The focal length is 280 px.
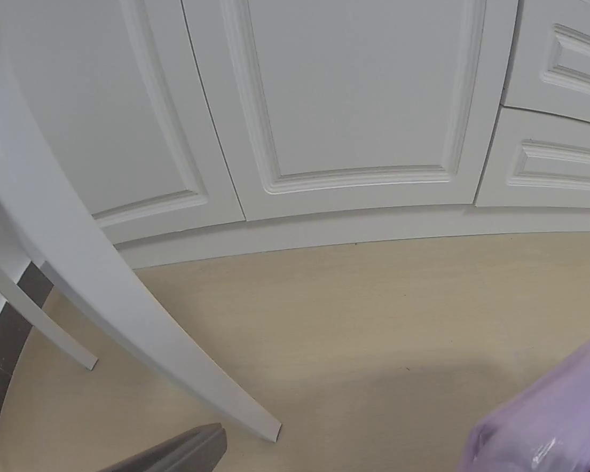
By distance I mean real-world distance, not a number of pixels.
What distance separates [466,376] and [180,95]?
0.537m

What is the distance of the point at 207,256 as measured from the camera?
559 millimetres

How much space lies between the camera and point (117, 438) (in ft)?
1.027

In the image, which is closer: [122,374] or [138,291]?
[138,291]

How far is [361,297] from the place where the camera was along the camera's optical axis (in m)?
0.428

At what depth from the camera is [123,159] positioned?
413mm

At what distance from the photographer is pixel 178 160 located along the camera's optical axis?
1.367 ft

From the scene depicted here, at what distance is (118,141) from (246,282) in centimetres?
31.1

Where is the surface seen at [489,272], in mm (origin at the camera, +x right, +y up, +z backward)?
(344, -53, -413)

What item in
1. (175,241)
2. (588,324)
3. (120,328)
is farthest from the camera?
(175,241)

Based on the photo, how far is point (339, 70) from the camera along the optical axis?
32.8cm

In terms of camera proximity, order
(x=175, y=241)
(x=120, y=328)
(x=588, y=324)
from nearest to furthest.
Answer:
(x=120, y=328) < (x=588, y=324) < (x=175, y=241)

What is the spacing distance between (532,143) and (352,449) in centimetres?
53.0

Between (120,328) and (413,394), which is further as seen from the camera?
(413,394)

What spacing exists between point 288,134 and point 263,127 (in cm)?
3.6

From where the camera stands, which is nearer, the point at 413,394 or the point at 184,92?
the point at 413,394

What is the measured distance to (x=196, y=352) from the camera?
0.162 meters

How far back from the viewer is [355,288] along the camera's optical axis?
1.461 ft

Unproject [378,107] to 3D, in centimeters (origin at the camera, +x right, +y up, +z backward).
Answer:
(10.5, 17.7, -35.4)

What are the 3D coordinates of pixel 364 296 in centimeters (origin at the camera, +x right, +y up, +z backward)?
(11.2, -9.5, -42.9)

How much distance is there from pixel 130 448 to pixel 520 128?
0.750 meters

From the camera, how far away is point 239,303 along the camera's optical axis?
465 millimetres

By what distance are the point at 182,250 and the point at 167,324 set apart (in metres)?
0.441
